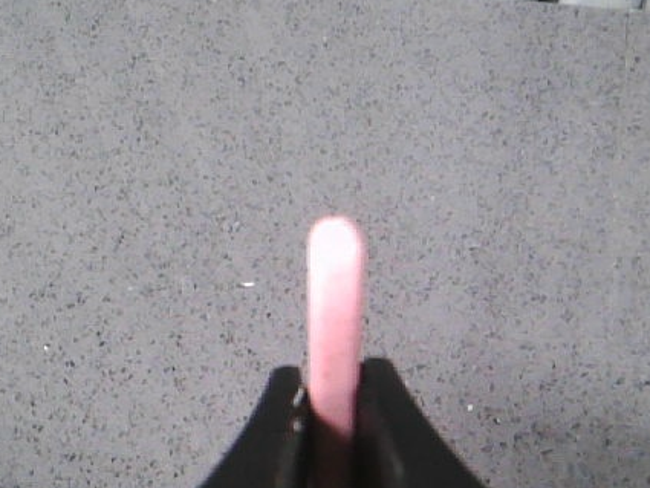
the spot at pixel (254,110) compared to the spot at pixel (551,479), nearer: The spot at pixel (551,479).
the spot at pixel (485,320) camera depth: 319 mm.
the spot at pixel (299,257) camera range: 343 mm.
deeper object, the spot at pixel (493,152) vs the spot at pixel (357,470): The spot at pixel (493,152).
distance between the spot at pixel (357,470) and the spot at pixel (254,110): 324 mm.
depth reading for the spot at pixel (383,83): 392 mm.
